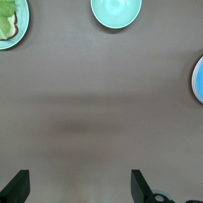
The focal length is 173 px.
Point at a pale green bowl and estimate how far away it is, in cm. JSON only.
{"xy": [116, 13], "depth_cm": 49.7}
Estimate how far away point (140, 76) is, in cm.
55.3
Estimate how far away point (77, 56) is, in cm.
53.3
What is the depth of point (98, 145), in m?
0.61
